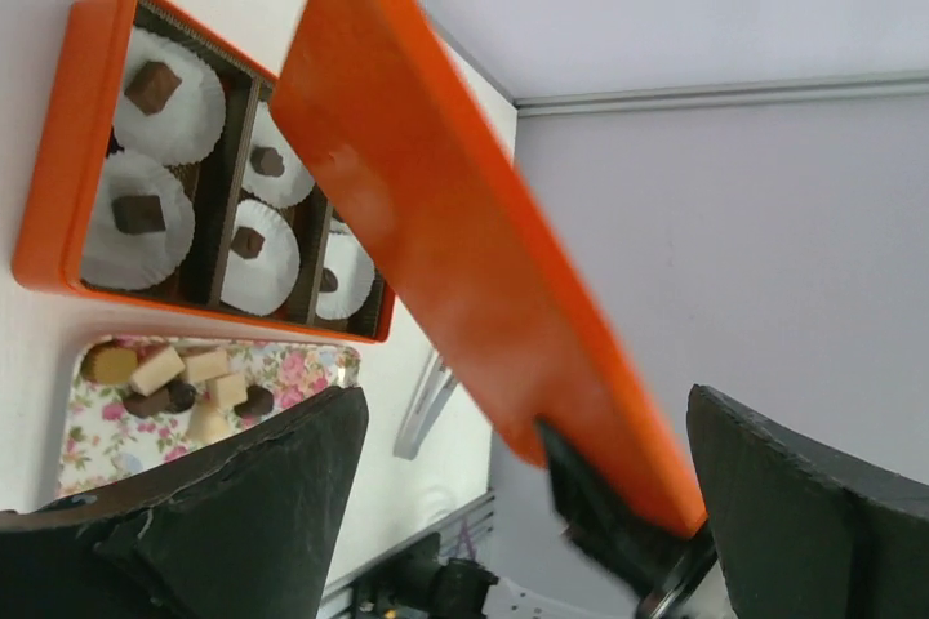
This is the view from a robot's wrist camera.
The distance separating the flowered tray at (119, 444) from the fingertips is 40.3 cm.
